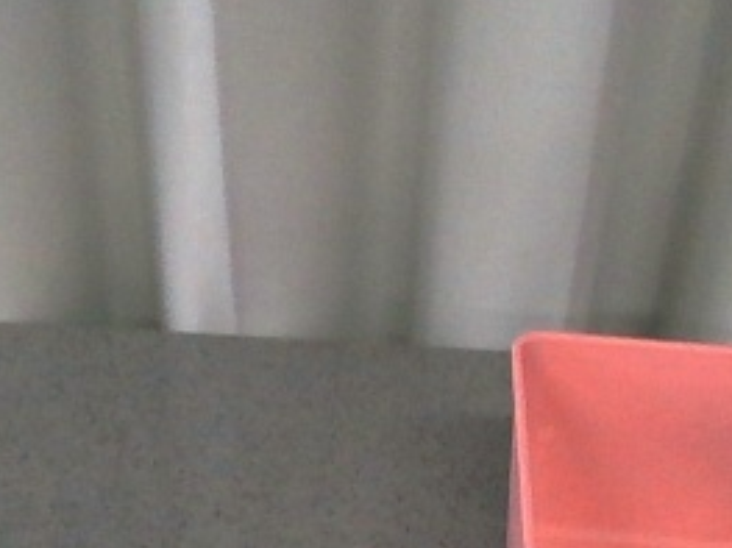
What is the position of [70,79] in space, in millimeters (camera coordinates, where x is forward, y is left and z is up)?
(640, 170, 112)

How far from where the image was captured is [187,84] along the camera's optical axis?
60.1cm

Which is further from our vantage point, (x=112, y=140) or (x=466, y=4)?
(x=112, y=140)

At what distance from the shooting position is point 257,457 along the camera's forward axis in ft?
1.869

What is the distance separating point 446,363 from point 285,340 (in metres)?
0.099

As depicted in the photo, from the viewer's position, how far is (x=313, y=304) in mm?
677

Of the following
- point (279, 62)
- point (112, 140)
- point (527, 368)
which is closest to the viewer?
point (527, 368)

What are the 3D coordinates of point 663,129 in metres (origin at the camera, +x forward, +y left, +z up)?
(0.615, -0.162, 0.078)

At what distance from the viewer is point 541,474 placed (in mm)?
509

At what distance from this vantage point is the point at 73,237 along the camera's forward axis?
688 mm

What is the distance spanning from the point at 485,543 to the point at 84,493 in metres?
0.197

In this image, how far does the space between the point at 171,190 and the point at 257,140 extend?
0.065m

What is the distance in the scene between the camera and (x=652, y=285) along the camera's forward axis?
669mm

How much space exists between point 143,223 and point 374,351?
0.536 feet

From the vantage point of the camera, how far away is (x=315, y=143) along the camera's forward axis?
62.4 centimetres

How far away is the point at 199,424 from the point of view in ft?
1.952

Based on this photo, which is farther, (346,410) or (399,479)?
(346,410)

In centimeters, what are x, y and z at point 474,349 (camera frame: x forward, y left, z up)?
(67.9, -6.6, -4.6)

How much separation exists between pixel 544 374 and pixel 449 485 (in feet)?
0.335

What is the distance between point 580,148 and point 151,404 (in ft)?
0.889

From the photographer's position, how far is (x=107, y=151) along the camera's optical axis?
66.9 centimetres

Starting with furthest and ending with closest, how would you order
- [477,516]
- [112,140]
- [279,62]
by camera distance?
[112,140] > [279,62] > [477,516]

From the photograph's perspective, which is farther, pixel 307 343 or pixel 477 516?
pixel 307 343
